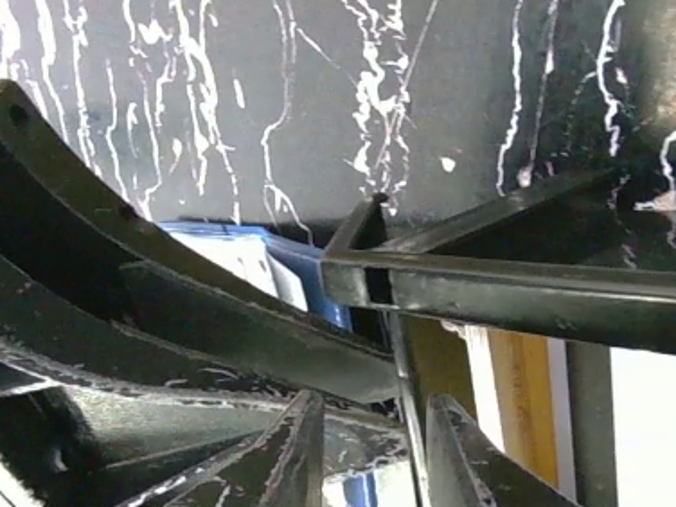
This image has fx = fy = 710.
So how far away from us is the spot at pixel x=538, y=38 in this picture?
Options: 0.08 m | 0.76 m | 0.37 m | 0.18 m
0.18 m
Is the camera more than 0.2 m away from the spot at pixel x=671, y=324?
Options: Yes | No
No
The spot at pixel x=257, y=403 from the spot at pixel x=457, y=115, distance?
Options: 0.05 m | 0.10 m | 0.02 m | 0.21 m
0.10 m
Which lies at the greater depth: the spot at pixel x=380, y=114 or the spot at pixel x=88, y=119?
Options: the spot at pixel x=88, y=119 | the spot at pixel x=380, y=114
the spot at pixel x=88, y=119
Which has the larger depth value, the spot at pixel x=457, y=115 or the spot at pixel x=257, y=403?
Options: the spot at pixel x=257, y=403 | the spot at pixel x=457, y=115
the spot at pixel x=457, y=115
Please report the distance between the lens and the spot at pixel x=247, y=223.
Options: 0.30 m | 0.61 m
0.30 m
